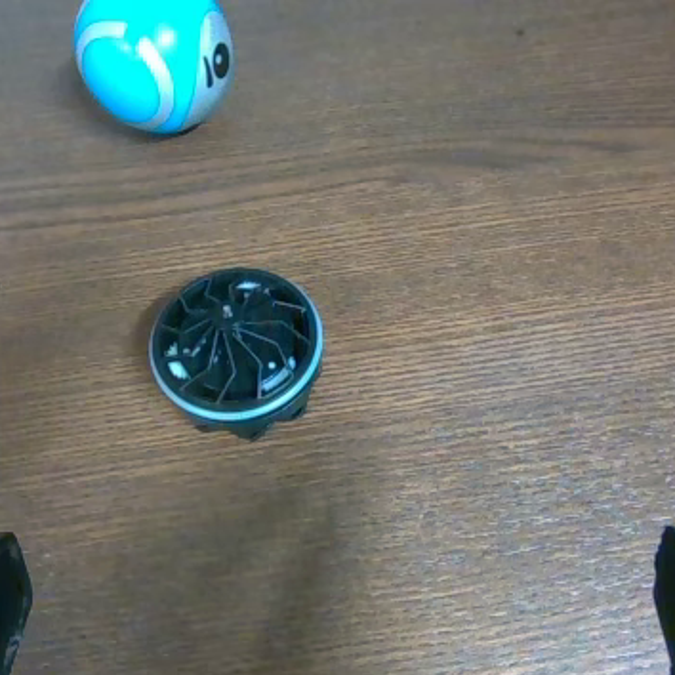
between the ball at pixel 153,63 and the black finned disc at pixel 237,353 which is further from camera the ball
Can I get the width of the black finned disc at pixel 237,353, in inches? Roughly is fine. around 2 inches
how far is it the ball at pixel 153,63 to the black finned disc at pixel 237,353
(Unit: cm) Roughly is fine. around 12 centimetres
